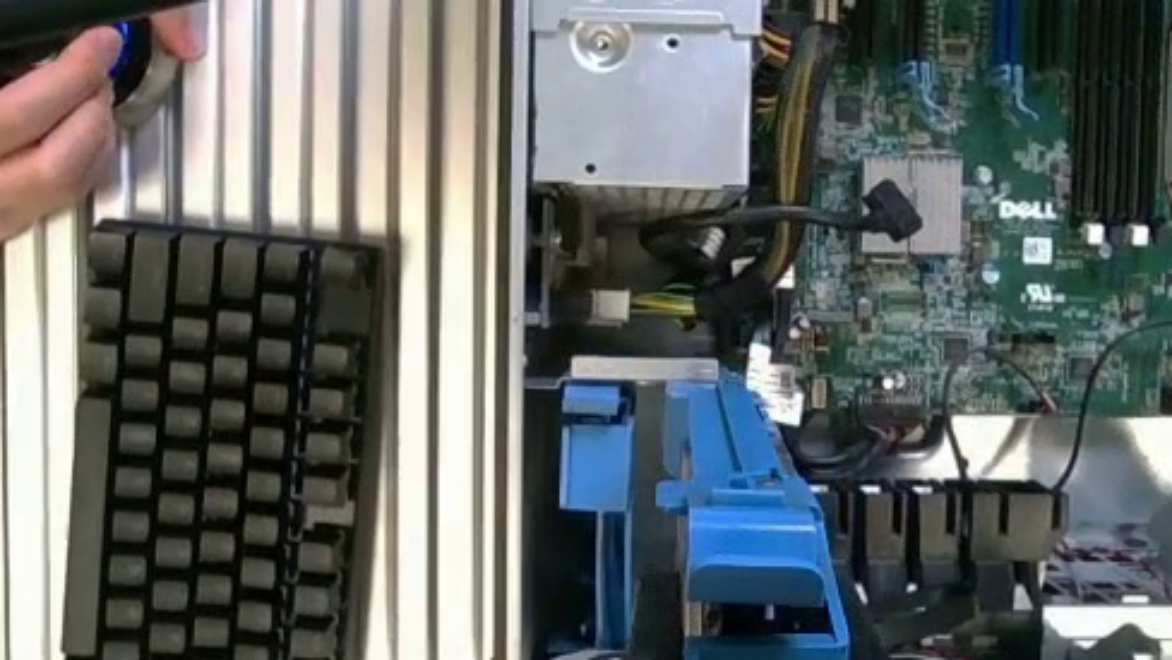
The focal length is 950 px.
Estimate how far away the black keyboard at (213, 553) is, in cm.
40.5
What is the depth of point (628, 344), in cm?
37.4
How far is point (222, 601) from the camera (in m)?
0.41
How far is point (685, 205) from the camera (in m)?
0.33
